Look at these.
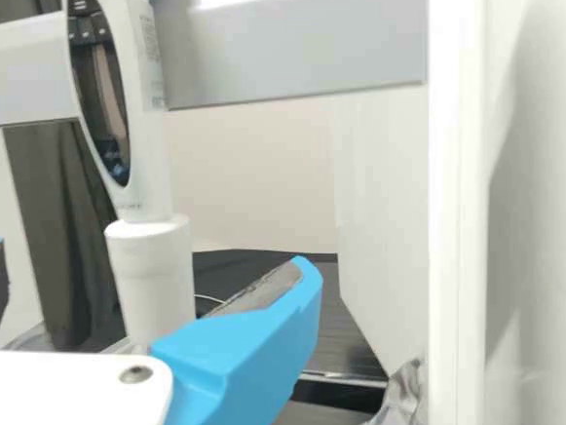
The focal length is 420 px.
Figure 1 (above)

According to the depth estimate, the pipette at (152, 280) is 8 in from the camera.
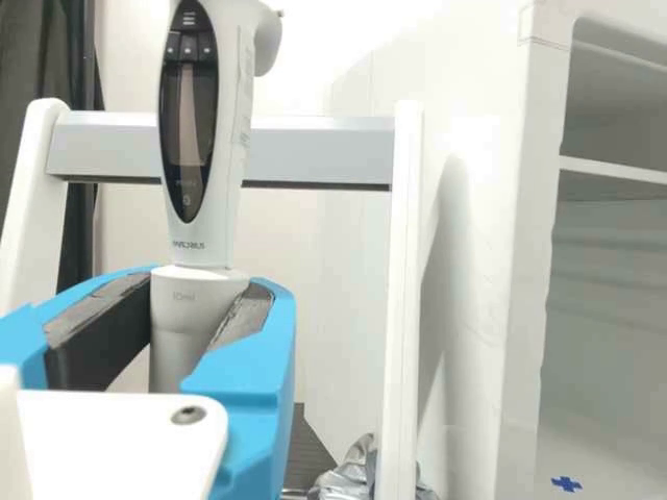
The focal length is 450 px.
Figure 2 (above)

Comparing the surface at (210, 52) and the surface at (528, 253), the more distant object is the surface at (528, 253).
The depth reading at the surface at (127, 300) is 4 in.
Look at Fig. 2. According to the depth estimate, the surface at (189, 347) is 5 in from the camera.
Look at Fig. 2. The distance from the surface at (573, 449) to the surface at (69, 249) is 42 in.
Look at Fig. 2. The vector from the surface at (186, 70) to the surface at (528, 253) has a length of 9 in.
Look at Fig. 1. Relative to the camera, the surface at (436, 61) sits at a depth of 6 in.
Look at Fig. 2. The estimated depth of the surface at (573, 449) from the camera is 19 in.
